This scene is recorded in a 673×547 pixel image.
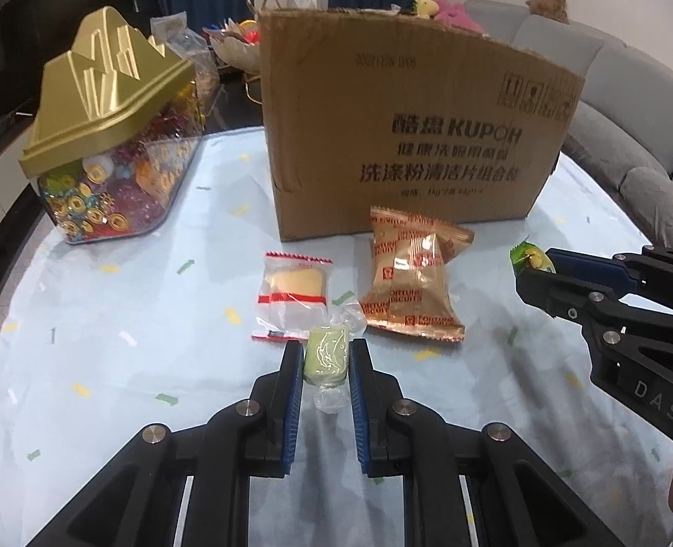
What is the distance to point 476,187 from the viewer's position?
8.38 inches

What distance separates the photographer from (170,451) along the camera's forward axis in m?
0.060

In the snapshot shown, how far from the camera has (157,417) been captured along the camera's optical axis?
130mm

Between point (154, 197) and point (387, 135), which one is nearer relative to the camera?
point (387, 135)

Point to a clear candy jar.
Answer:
[117, 179]

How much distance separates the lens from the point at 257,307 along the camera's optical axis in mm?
177

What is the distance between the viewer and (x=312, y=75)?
5.11 inches

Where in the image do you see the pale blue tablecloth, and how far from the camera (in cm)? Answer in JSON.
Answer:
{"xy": [127, 331], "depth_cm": 16.0}

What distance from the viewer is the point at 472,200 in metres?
0.224

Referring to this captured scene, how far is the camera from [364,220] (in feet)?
0.711

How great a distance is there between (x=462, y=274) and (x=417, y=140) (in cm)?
9.7

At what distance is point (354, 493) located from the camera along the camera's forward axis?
0.116m

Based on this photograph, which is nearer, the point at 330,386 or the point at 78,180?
the point at 330,386

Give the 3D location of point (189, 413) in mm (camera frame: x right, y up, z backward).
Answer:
(-74, -72, -134)

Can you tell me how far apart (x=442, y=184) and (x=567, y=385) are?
0.535ft

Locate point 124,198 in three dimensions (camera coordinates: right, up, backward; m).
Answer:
(-0.163, 0.057, -0.194)

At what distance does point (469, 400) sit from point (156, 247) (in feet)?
0.773

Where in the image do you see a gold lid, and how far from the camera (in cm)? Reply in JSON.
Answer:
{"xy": [106, 93], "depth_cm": 14.6}

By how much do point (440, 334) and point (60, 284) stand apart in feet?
0.913

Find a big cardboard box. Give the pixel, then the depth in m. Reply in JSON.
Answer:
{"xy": [410, 129], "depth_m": 0.165}

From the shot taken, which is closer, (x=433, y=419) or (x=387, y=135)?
(x=433, y=419)
